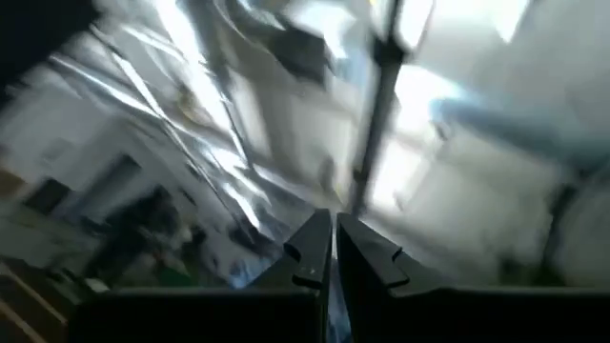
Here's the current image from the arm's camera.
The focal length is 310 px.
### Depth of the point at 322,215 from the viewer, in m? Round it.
It's 0.10 meters away.

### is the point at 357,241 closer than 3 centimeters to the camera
No

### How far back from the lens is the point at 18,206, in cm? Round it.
Approximately 212 centimeters.

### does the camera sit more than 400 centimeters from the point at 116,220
No

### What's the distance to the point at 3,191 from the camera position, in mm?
Looks like 2062 millimeters.

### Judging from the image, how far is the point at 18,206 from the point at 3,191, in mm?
Roughly 127 millimeters.

